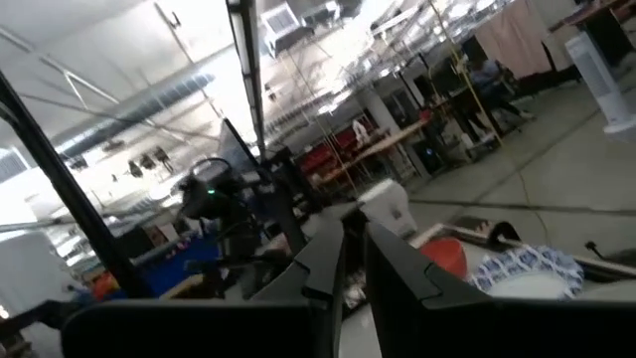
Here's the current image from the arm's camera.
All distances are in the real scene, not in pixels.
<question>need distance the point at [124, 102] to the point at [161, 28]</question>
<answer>3.9 ft</answer>
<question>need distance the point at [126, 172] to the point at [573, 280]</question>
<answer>17.0 ft</answer>
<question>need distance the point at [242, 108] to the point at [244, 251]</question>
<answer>15.3 ft</answer>
